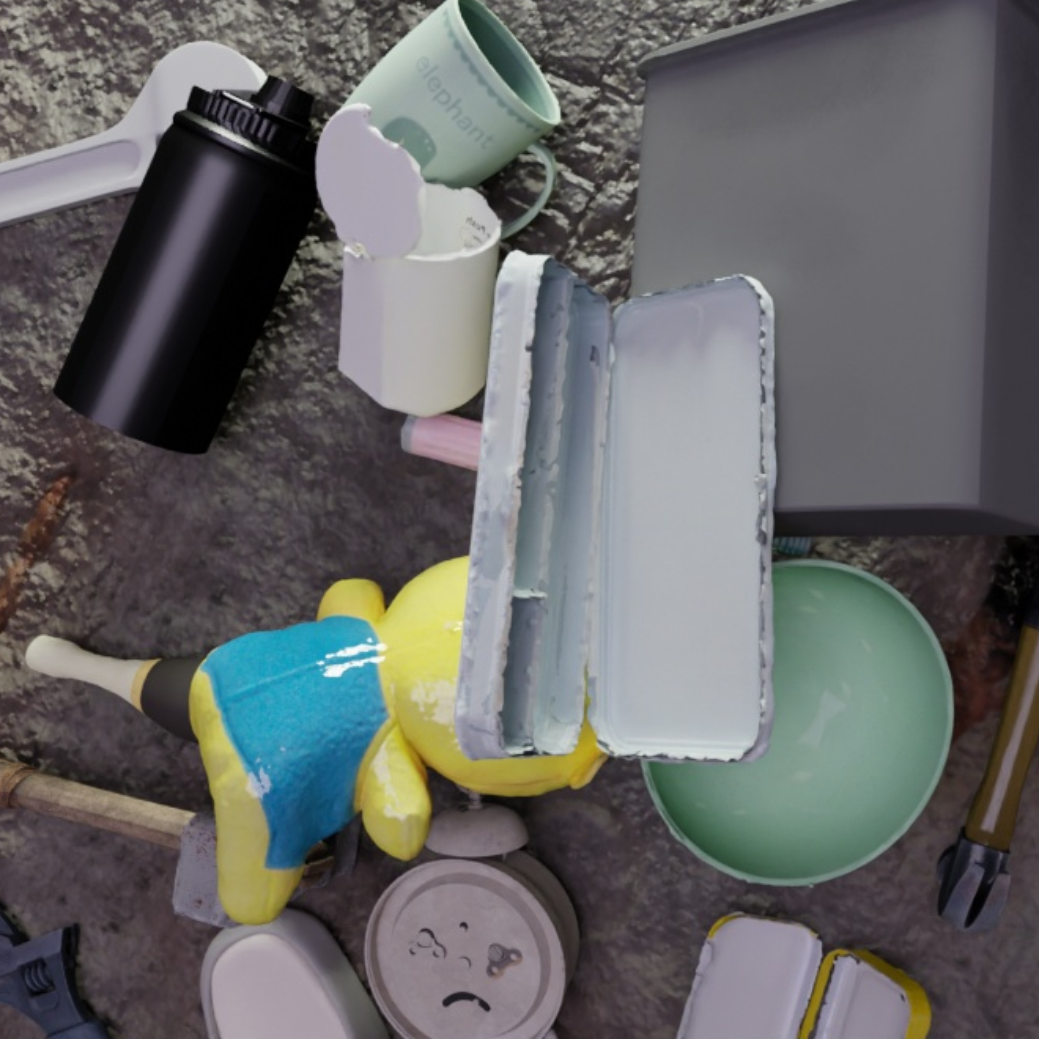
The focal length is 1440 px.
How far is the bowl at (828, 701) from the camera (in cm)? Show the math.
Edges: (897, 589), (715, 869)
Actual span parallel to the image plane ≈ 15.7 cm
Apparent span = √((897 - 715)² + (869 - 589)²) = 334 px
Distance = focal length · actual span / apparent span = 1440 · 15.7 / 334 = 67.7 cm
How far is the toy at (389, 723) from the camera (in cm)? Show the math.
Edges: (220, 897), (595, 735)
Actual span parallel to the image plane ≈ 19.1 cm
Apparent span = √((595 - 220)² + (897 - 735)²) = 408 px
Distance = focal length · actual span / apparent span = 1440 · 19.1 / 408 = 67.4 cm
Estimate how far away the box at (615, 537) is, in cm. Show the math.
Edges: (528, 252), (515, 757)
Actual span parallel to the image plane ≈ 20.6 cm
Apparent span = √((528 - 515)² + (757 - 252)²) = 505 px
Distance = focal length · actual span / apparent span = 1440 · 20.6 / 505 = 58.7 cm
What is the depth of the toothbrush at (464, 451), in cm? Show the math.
Edges: (401, 425), (815, 542)
Actual span parallel to the image plane ≈ 22.0 cm
Apparent span = √((815 - 401)² + (542 - 425)²) = 430 px
Distance = focal length · actual span / apparent span = 1440 · 22.0 / 430 = 73.7 cm
